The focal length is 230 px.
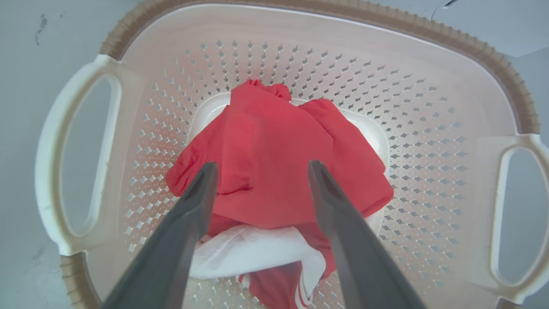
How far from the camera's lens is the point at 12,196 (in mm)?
266

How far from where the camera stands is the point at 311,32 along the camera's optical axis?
17.1 cm

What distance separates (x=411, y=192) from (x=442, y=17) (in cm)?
19.8

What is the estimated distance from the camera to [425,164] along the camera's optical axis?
0.245 metres

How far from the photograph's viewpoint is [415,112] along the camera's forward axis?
23.6cm

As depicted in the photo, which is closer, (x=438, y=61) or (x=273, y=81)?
(x=438, y=61)

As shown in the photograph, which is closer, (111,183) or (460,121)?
(111,183)

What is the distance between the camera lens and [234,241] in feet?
0.581

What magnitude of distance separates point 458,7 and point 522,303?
0.269 metres

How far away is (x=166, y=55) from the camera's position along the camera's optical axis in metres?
0.172

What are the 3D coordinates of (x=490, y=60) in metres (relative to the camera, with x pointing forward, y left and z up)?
(0.159, -0.151, 0.066)

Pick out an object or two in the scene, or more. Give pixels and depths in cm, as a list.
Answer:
- basket (430,108): 22.0 cm
- clothes (279,128): 19.4 cm

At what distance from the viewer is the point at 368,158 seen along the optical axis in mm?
251

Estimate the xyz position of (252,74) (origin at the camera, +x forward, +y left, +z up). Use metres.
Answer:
(0.238, 0.023, 0.082)

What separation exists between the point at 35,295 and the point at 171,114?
0.290 metres

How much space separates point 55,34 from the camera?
283 millimetres

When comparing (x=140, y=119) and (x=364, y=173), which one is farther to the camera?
(x=364, y=173)

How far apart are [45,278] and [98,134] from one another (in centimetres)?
18.7
